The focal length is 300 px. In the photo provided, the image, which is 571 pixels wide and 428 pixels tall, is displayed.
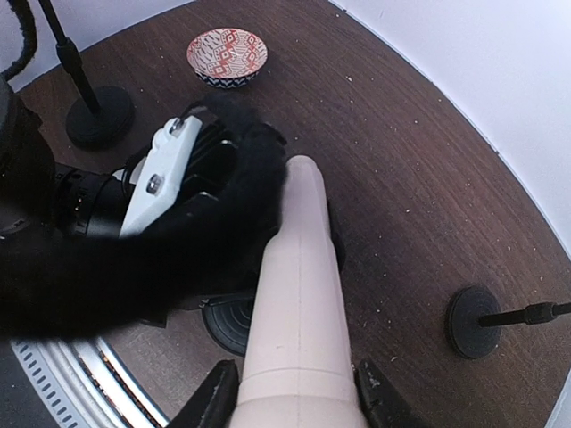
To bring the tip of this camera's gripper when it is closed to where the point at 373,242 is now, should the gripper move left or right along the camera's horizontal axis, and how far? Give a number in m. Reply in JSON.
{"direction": "right", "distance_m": 0.108}

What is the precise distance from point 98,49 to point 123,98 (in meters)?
0.174

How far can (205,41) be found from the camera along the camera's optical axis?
1.329ft

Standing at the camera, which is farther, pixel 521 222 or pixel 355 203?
pixel 521 222

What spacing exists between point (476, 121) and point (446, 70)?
4.88 inches

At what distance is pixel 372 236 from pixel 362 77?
300mm

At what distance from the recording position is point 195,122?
101 mm

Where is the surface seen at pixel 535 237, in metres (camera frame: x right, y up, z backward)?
(0.487, -0.052, -0.462)

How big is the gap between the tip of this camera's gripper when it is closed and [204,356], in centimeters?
25.1

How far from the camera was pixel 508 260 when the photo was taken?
1.398ft

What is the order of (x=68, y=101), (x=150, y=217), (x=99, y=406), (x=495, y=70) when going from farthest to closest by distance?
1. (x=495, y=70)
2. (x=68, y=101)
3. (x=99, y=406)
4. (x=150, y=217)

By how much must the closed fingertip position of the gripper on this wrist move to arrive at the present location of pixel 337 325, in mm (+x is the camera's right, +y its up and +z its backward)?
(13, 20, 4)

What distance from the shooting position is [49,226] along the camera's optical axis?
0.409ft

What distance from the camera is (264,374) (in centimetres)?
7.1

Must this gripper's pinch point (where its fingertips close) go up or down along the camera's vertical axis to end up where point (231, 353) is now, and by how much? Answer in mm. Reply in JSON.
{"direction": "down", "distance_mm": 102}

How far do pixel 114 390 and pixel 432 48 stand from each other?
776 mm

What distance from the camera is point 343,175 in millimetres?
415

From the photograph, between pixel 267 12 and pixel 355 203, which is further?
pixel 267 12

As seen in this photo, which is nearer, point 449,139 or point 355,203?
point 355,203

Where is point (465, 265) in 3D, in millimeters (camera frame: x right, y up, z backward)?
(267, -82, -404)

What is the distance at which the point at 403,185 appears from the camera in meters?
0.430

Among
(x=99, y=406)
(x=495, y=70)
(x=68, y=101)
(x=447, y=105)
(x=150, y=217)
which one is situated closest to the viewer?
(x=150, y=217)

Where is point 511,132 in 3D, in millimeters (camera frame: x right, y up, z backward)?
(448, 160, -485)

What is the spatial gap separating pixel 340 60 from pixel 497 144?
1.218 ft

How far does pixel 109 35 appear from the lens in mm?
445

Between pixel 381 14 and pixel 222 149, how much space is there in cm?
66.1

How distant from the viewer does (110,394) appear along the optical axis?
0.258 meters
